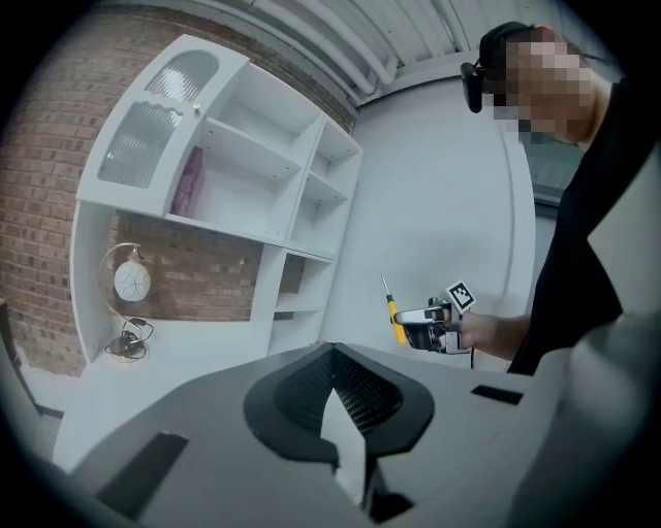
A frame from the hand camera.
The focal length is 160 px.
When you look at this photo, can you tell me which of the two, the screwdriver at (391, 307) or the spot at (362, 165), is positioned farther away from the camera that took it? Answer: spot at (362, 165)
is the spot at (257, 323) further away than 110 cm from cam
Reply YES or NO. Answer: NO
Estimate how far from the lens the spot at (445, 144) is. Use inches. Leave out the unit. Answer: 24.5
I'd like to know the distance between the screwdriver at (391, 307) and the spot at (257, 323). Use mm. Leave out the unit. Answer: 626
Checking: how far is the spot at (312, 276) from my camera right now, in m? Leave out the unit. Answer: 0.882
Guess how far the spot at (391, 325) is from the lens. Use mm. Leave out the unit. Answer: 722
